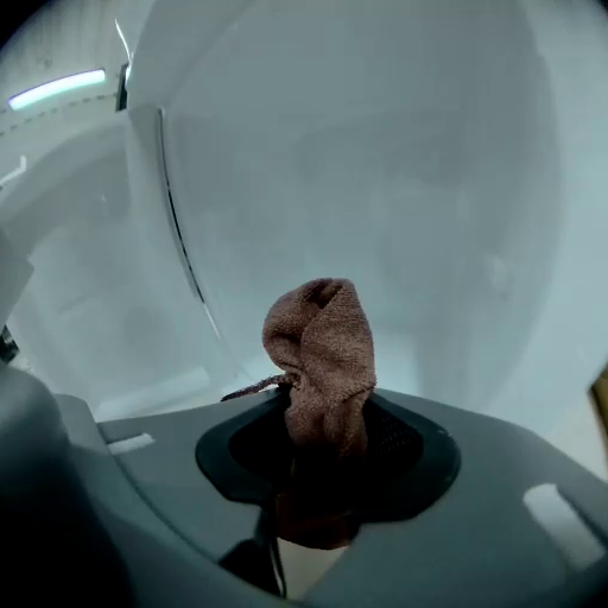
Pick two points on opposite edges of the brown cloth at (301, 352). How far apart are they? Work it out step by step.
Physical span ≈ 6.6 cm
Endpoints: (262, 331), (372, 389)
Apparent span = √((372 − 262)² + (389 − 331)²) = 124 px
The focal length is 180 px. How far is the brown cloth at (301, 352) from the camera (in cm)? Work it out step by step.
Depth = focal length × physical span ÷ apparent span = 180 × 6.6 ÷ 124 = 9.6 cm
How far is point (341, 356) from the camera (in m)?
0.08
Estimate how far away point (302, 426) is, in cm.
8.0
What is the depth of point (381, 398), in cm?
7.8
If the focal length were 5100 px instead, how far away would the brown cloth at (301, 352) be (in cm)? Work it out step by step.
Depth = focal length × physical span ÷ apparent span = 5100 × 6.6 ÷ 124 = 271.5 cm
